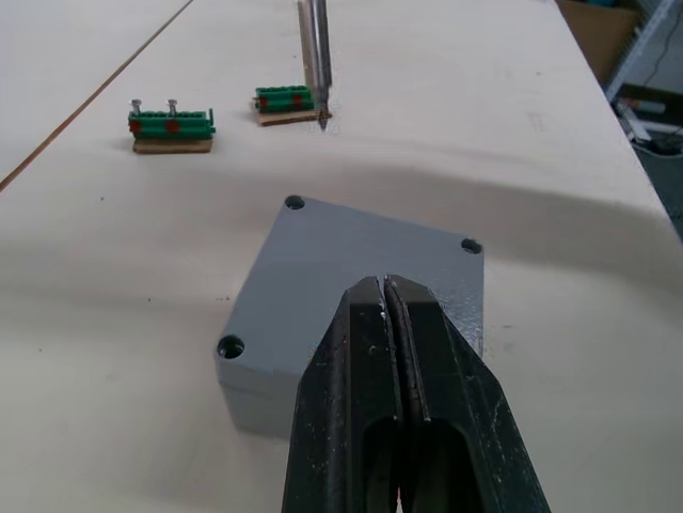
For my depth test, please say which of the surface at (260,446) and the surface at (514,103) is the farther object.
surface at (514,103)
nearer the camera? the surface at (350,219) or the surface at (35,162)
surface at (350,219)
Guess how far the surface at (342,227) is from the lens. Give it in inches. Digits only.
6.0
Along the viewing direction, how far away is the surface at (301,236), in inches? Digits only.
5.7
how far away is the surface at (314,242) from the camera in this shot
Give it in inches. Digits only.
5.7
